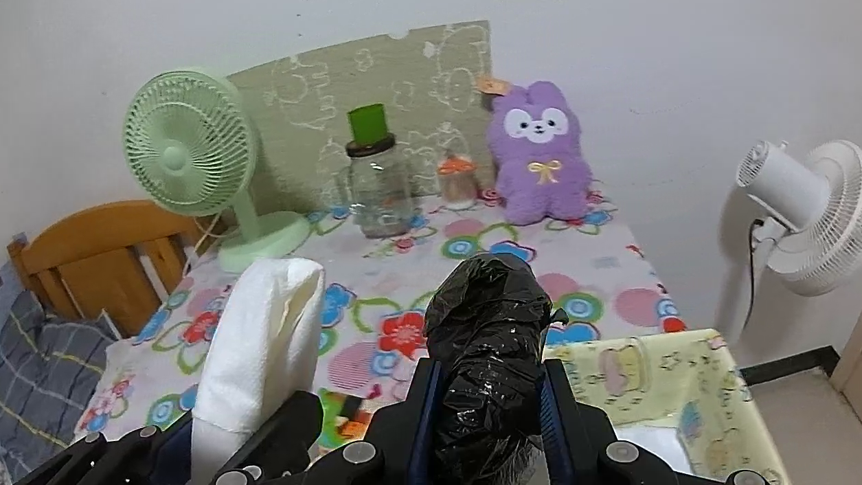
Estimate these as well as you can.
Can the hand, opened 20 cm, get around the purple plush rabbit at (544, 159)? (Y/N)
Y.
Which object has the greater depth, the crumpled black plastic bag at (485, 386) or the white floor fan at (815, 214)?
It's the white floor fan.
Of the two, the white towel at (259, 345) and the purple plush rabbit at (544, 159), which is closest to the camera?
The white towel is nearer.
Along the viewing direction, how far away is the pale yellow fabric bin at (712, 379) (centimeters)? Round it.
I'd say 24 cm.
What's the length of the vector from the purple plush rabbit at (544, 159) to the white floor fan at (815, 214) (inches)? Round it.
approx 19 in
